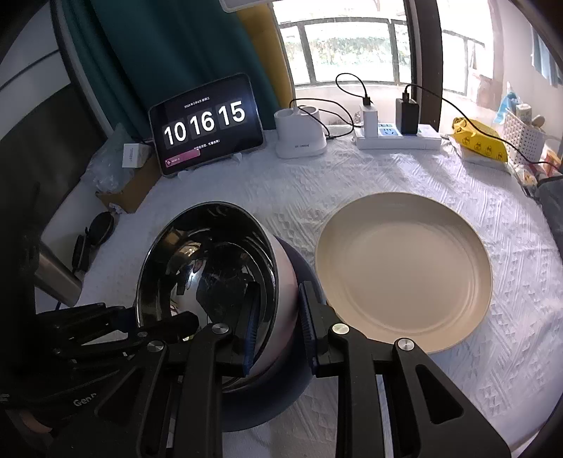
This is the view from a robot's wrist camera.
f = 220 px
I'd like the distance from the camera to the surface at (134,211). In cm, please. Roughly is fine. 40
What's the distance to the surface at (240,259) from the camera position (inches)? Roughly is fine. 6
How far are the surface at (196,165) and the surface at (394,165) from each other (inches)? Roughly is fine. 15
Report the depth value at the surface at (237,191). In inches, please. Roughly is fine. 14
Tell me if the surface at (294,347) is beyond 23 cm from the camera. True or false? false
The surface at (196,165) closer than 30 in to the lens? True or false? true
